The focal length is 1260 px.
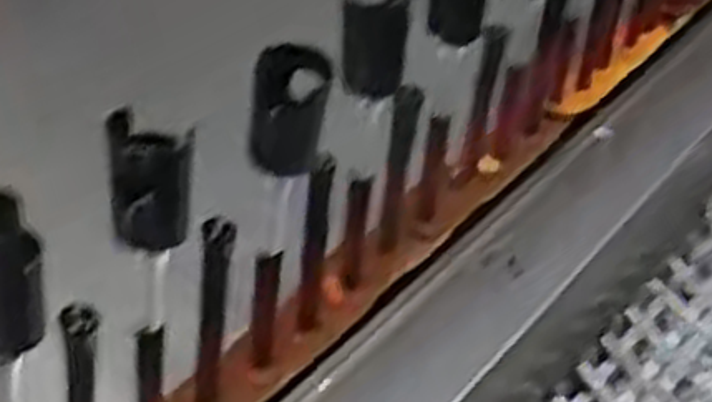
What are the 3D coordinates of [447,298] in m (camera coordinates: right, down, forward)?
(0.067, 0.071, 0.926)

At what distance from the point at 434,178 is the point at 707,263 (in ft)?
1.152

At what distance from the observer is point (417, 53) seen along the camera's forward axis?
80.2cm

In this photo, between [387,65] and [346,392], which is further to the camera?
[346,392]

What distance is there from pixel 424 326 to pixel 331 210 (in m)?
0.147

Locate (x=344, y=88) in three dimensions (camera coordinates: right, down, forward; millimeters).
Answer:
(-7, -69, 780)

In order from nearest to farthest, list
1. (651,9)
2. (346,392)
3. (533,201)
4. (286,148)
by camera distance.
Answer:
(286,148)
(346,392)
(533,201)
(651,9)

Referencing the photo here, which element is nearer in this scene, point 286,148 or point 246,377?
point 286,148

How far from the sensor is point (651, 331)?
1057 mm

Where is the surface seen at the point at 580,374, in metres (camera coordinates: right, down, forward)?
(0.180, 0.139, 1.016)

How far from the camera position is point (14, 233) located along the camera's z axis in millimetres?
547

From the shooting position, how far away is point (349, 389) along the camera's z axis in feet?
2.887

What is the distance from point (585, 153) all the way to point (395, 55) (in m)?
0.347

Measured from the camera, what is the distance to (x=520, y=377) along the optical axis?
0.985 m

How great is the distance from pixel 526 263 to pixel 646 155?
21.2cm

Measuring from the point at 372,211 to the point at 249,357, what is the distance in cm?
12.9

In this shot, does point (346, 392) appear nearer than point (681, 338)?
Yes

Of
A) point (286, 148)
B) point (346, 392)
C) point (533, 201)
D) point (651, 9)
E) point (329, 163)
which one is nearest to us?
point (286, 148)

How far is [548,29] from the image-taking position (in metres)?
0.981

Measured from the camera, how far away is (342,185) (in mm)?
810

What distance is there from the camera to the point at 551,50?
39.52 inches

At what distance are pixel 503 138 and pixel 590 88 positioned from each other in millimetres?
154

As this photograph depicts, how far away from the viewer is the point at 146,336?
0.701 m
